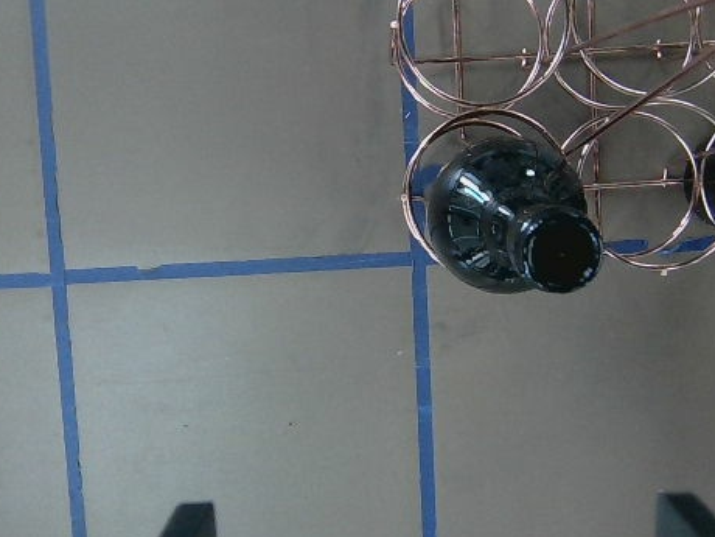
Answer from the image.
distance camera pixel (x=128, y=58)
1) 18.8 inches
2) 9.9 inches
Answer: 1
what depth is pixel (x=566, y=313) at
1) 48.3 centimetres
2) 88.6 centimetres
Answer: 1
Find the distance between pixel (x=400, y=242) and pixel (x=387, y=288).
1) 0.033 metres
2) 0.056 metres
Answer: 1
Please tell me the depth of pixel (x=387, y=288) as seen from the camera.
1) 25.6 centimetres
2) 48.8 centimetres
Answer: 2
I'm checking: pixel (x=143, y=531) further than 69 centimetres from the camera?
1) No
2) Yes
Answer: 1
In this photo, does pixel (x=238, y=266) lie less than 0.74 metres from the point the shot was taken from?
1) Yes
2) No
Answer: 1
